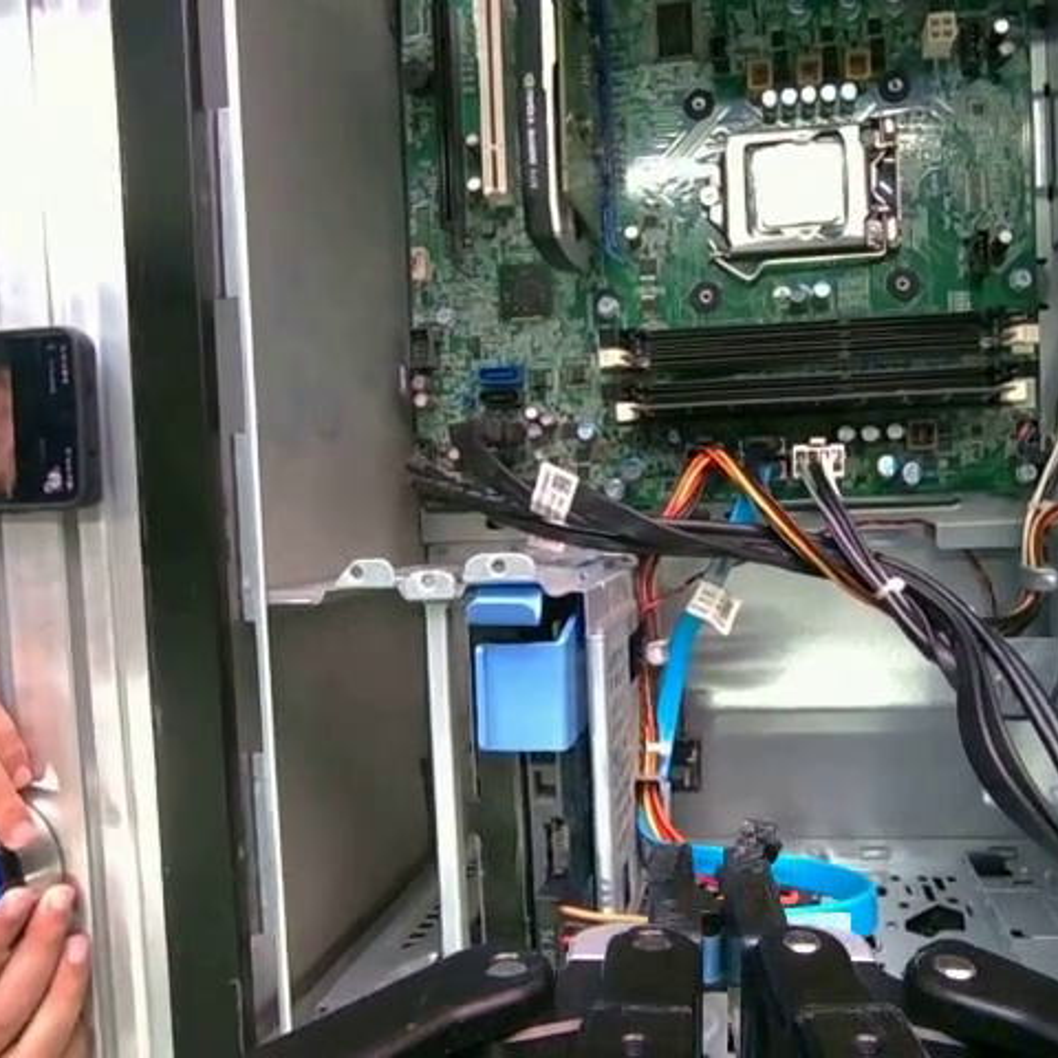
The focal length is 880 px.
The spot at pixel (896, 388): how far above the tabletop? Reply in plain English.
Its height is 2.4 centimeters.
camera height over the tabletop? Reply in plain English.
It's 36.0 centimeters up.
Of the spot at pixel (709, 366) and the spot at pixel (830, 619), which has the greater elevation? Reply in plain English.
The spot at pixel (709, 366) is higher.
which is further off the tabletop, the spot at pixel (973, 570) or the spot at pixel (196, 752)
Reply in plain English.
It's the spot at pixel (196, 752).
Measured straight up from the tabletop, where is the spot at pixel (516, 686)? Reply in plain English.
It's 15.7 centimeters up.
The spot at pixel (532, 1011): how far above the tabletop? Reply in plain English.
Its height is 26.6 centimeters.
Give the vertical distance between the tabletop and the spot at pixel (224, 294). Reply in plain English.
Its height is 16.8 centimeters.
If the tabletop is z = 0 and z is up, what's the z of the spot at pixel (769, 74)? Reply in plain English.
Its height is 1.7 centimeters.
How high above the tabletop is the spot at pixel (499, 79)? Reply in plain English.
Its height is 2.5 centimeters.
